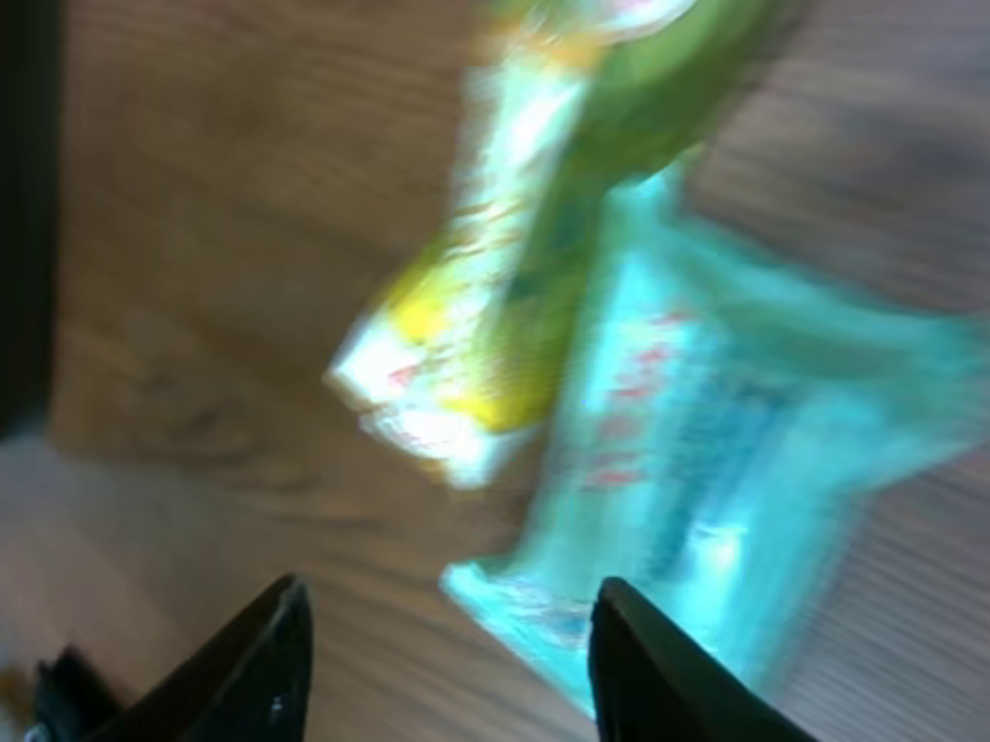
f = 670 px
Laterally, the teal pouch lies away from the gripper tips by 7.4cm to the right.
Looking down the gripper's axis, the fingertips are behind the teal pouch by 6.5cm.
